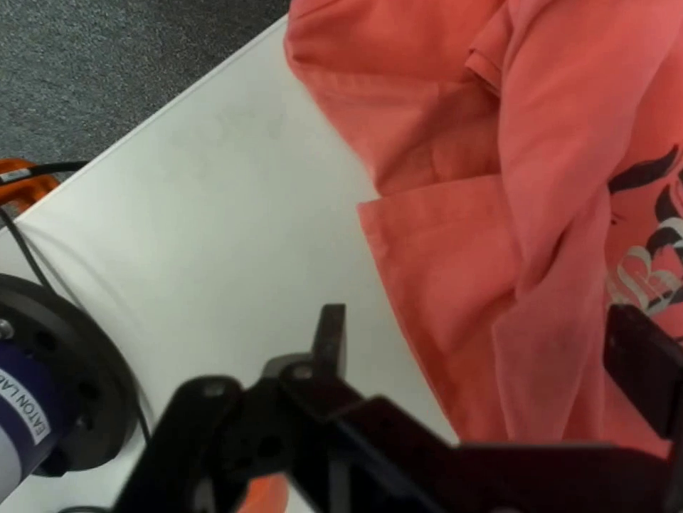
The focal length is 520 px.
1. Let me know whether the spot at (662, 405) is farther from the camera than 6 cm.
Yes.
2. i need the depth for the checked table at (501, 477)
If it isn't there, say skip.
skip
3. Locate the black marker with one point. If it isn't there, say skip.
skip
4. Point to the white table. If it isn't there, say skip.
(221, 234)
